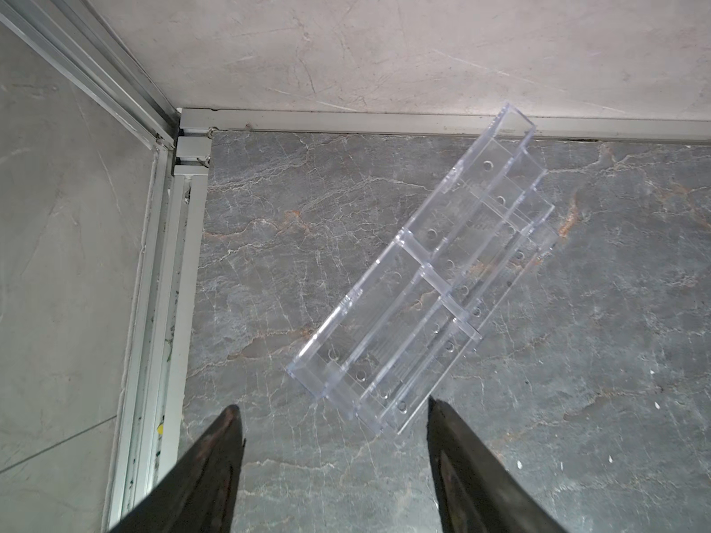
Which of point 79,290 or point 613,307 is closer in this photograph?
point 79,290

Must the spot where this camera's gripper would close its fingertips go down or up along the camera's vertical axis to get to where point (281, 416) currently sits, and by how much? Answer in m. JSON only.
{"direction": "down", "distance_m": 0.071}

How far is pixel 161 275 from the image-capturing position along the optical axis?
28.0cm

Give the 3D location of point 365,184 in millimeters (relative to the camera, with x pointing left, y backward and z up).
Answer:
(-9, -278, 72)

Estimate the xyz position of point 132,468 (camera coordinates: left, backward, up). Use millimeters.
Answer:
(206, -269, -175)

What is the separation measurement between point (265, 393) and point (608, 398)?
286 mm

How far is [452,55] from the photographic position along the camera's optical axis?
0.781 feet

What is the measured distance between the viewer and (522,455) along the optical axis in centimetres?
25.7

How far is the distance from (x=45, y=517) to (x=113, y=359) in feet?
0.348

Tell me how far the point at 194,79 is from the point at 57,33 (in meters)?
0.094

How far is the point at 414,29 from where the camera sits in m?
0.215

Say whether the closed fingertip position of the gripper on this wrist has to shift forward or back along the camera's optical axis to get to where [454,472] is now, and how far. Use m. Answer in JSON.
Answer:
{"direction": "back", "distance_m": 0.023}

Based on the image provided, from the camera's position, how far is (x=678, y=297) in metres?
0.279

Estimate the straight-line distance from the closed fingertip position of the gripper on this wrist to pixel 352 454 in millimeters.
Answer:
183

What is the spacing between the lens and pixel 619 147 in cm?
29.3

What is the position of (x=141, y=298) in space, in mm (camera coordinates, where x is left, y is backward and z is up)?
(213, -283, -29)

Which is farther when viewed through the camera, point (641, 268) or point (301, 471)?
point (641, 268)

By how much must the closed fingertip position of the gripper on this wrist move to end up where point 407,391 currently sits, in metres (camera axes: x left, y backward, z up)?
(-0.049, -0.162, -0.052)

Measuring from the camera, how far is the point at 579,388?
26.6cm

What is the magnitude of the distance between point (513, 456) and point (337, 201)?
24.9cm

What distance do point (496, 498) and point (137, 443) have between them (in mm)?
333

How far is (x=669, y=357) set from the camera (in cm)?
27.2

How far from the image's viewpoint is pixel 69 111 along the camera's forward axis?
205mm

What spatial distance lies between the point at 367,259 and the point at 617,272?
0.220 meters

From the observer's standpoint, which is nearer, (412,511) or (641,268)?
(412,511)
